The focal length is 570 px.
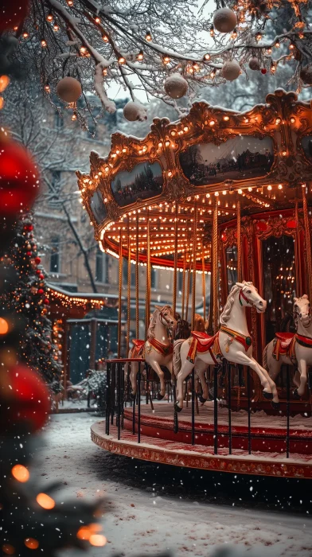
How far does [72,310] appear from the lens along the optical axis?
68.5 ft

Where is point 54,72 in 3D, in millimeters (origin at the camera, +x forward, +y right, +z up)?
(8289, -1464, 2979)

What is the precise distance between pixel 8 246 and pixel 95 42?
9389 mm

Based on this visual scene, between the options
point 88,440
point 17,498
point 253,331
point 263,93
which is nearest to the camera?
point 17,498

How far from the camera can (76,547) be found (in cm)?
252

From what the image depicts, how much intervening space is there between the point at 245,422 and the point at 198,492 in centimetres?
104

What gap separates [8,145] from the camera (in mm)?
2623

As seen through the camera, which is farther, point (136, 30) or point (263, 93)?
point (263, 93)

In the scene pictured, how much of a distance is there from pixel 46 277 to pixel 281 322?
8.44 metres

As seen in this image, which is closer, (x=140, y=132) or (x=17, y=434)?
(x=17, y=434)

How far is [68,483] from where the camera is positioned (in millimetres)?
6941

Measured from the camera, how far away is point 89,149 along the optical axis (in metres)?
32.5

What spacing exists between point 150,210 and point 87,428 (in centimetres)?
606

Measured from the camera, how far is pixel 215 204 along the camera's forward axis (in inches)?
351

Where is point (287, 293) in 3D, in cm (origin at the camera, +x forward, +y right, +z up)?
(919, 211, -24)

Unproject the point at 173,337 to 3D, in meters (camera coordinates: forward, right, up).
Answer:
(8.90, 0.28, -0.92)

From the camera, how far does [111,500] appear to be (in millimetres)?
2779

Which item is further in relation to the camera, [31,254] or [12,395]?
[31,254]

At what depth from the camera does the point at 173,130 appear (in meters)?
7.80

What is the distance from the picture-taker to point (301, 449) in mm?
6250

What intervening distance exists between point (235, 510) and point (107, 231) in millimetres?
6644

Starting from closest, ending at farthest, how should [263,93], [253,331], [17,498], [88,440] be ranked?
1. [17,498]
2. [253,331]
3. [88,440]
4. [263,93]

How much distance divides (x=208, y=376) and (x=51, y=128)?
20.9 meters
